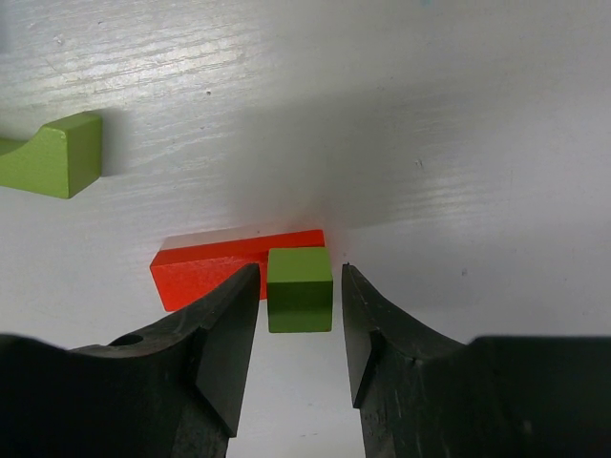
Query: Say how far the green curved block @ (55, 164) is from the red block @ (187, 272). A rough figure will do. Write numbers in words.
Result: six centimetres
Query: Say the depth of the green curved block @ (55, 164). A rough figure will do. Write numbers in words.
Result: thirteen centimetres
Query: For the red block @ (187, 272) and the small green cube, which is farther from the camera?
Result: the red block
